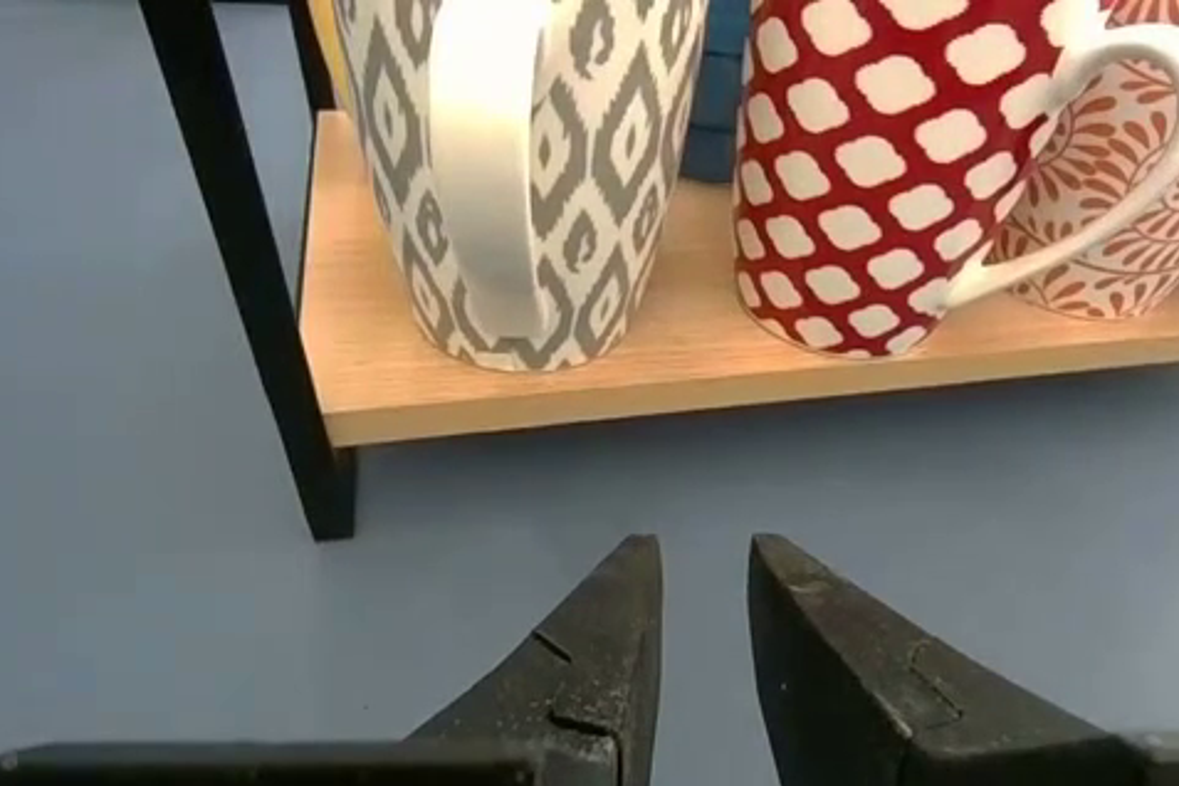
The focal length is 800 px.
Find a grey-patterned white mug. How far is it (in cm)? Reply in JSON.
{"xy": [520, 95], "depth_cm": 14.5}
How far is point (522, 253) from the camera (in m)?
0.166
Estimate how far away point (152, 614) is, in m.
0.202
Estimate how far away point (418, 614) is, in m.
0.210
